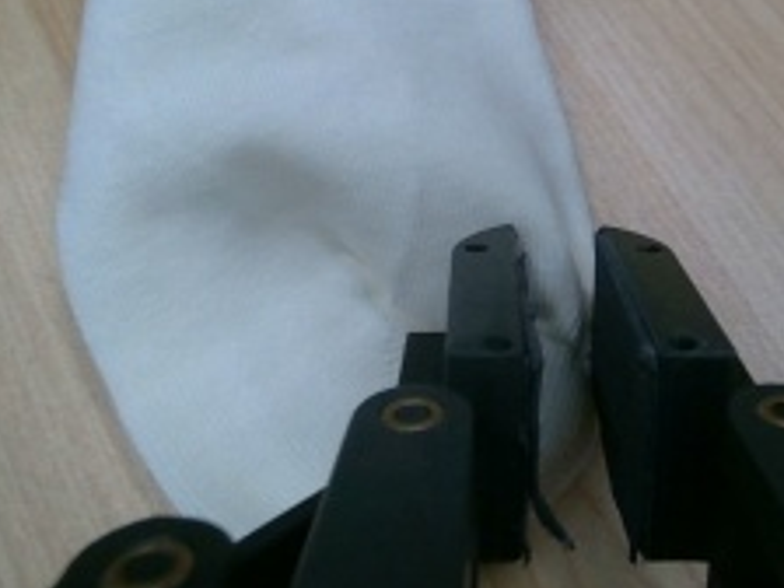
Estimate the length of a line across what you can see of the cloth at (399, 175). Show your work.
True size ~ 6.5 cm
Edge pixels: (68, 175), (579, 175)
Size in pixels = 579 - 68 = 511 px
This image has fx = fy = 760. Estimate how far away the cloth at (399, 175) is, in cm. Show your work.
Distance from the camera = focal length * true size / size in pixels = 760 * 6.5 / 511 = 9.7 cm
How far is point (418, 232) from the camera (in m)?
0.096
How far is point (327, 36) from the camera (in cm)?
9.9
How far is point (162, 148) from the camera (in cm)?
9.3
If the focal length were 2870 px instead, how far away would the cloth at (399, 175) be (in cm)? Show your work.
Distance from the camera = focal length * true size / size in pixels = 2870 * 6.5 / 511 = 36.5 cm
